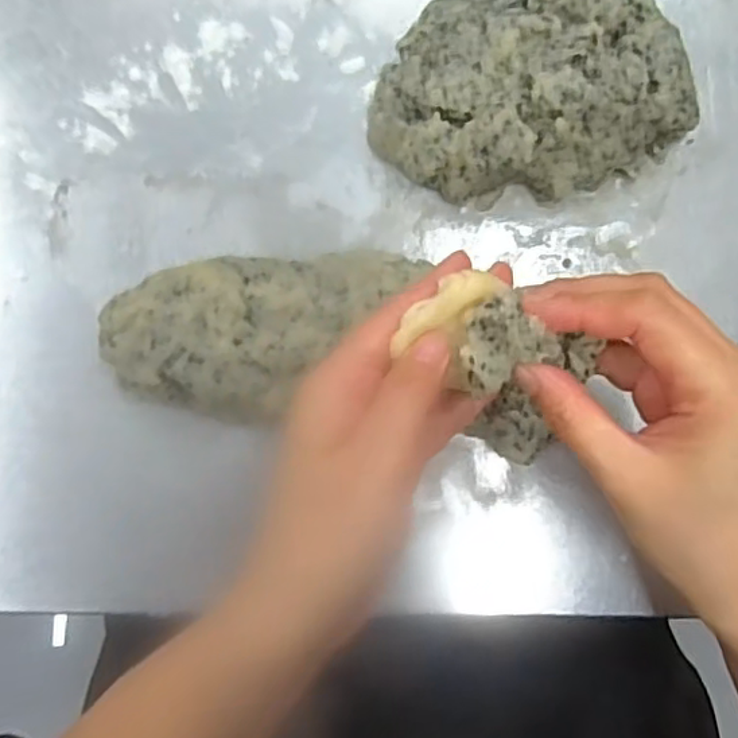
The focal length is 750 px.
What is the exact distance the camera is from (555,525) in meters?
0.346

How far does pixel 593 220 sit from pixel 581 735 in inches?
10.37

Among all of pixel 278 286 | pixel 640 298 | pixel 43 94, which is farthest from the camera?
pixel 43 94

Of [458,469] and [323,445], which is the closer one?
[323,445]

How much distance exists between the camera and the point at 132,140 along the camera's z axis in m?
0.344

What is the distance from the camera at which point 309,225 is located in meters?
0.348

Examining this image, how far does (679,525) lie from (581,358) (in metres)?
0.065

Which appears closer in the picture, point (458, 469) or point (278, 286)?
point (278, 286)

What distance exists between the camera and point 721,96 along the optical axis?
355 millimetres

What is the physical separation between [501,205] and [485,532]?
0.154m

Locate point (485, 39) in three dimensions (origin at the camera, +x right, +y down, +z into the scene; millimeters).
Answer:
(53, -146, 318)

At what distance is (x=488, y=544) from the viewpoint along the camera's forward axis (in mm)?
346

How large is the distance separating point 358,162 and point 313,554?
0.188m

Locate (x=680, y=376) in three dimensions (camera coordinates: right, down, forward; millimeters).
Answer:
(100, 2, 232)

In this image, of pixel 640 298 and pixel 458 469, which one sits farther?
pixel 458 469

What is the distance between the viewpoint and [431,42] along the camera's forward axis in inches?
12.81

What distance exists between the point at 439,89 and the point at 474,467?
171mm

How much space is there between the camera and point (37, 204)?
13.42 inches

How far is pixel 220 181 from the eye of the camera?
1.133 feet

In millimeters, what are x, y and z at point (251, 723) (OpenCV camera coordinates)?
(-36, 112, 249)

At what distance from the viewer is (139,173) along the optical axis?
34.3 centimetres

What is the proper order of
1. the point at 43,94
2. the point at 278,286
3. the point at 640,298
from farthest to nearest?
the point at 43,94
the point at 278,286
the point at 640,298

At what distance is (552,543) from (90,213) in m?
0.257
